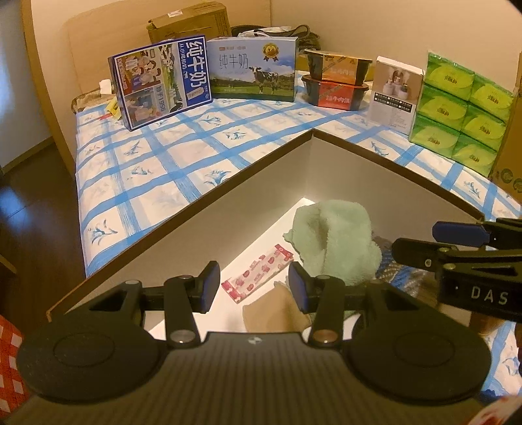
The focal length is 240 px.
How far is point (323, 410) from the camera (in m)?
0.035
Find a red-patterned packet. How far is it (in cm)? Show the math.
Location: (257, 278)
Endpoints: (252, 262), (266, 282)
Apparent span = sqrt((266 - 252)^2 + (282 - 262)^2) = 24 px
Actual span ≈ 2.9 cm
Depth = focal length * actual span / apparent span = 240 * 2.9 / 24 = 29.0 cm
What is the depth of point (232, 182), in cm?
22.4
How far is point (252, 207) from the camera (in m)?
0.271
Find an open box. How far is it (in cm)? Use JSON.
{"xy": [228, 182], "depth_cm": 22.0}
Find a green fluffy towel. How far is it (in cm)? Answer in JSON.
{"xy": [332, 242], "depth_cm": 21.8}
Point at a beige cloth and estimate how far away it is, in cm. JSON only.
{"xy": [277, 314], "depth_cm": 20.4}
